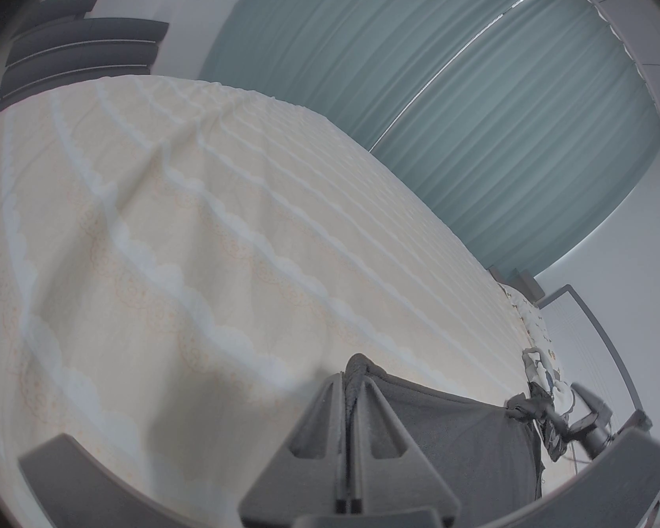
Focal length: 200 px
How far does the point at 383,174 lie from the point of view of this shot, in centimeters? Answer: 77.5
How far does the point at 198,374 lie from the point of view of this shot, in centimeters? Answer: 8.6
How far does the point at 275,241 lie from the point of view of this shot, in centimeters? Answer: 18.0
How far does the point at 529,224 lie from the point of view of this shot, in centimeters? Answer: 113.0
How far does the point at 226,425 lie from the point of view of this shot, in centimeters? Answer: 7.8
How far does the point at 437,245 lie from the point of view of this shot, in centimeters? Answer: 56.2
